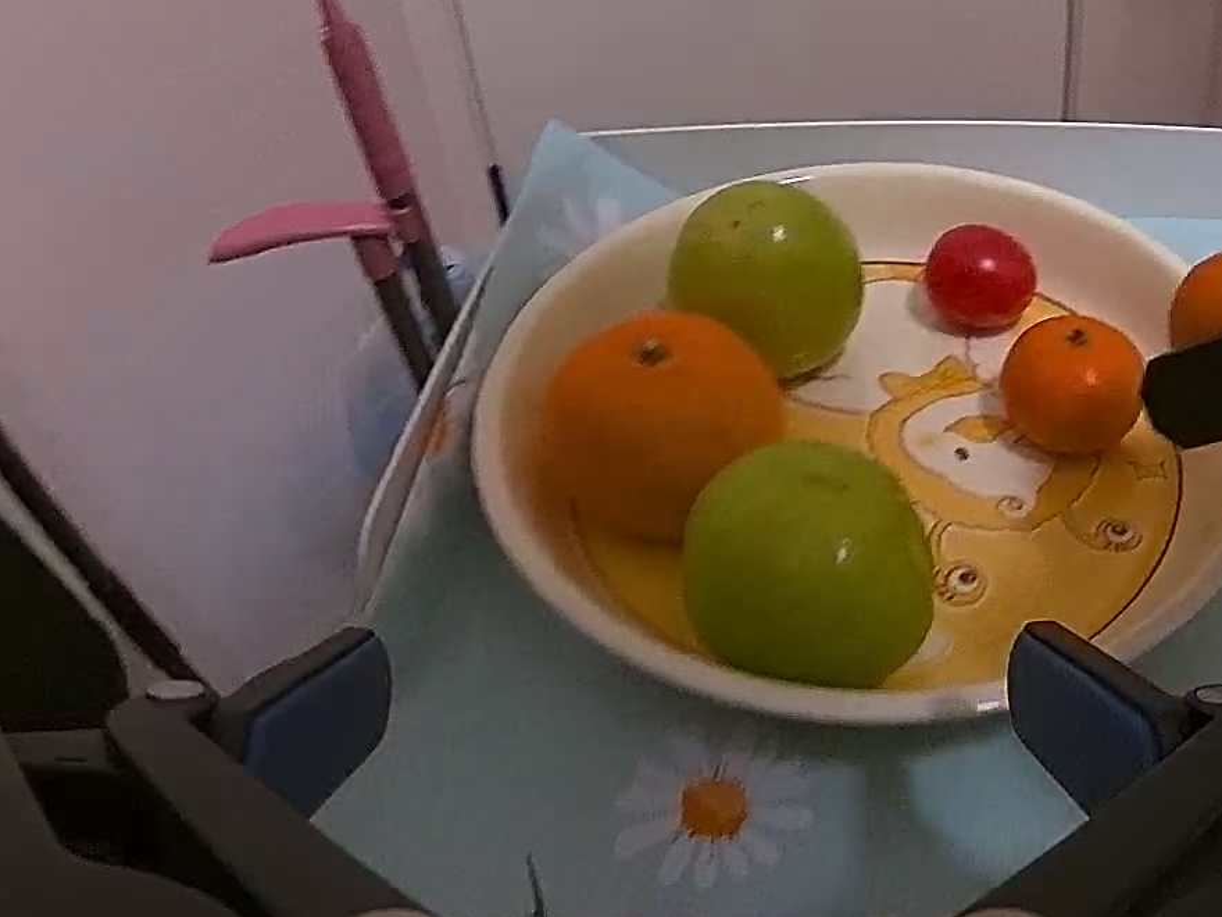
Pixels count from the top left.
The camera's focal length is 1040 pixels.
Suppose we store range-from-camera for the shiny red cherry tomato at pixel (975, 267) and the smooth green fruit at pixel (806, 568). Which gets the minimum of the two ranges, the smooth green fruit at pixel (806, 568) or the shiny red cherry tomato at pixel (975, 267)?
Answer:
the smooth green fruit
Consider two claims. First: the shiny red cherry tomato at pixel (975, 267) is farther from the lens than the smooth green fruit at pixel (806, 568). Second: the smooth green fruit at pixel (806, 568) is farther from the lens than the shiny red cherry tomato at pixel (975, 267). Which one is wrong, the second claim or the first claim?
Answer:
the second claim
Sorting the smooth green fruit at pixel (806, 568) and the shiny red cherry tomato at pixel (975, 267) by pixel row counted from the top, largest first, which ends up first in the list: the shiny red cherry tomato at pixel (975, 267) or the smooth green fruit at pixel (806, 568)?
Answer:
the smooth green fruit
